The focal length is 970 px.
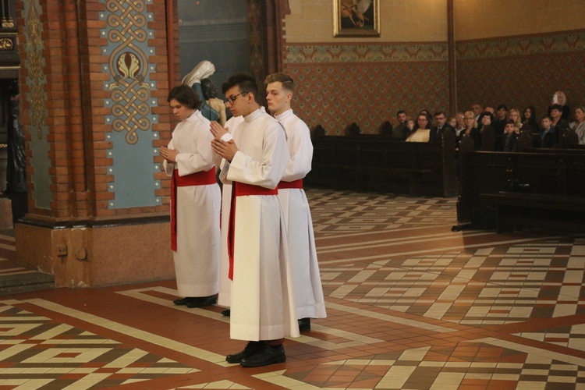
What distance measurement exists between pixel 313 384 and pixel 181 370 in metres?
0.86

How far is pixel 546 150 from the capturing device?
11805 mm

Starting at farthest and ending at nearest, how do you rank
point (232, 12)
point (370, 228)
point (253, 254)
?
point (232, 12) → point (370, 228) → point (253, 254)

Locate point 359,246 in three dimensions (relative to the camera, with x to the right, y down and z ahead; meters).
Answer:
(0.74, 0.57, 10.72)

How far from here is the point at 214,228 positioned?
7840 mm

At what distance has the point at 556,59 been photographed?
18203 millimetres

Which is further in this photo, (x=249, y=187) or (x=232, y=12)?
(x=232, y=12)

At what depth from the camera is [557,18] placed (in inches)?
712

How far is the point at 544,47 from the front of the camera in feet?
60.5

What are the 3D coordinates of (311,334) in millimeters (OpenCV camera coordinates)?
(130, 950, 6637)

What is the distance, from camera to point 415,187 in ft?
52.3

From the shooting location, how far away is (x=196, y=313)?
753cm

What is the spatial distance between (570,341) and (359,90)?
14.5 meters

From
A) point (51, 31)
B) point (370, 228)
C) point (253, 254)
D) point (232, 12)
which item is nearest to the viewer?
point (253, 254)

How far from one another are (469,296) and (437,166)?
7.91 m

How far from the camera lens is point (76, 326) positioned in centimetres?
718

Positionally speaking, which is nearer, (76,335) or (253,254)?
(253,254)

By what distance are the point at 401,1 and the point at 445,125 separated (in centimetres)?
516

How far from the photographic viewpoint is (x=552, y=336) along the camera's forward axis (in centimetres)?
632

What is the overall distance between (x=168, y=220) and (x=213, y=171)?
125 cm

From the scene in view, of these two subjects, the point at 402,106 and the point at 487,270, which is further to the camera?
the point at 402,106

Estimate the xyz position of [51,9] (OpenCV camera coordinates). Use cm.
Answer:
(-216, -166, 871)

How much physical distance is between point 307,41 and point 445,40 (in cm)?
323
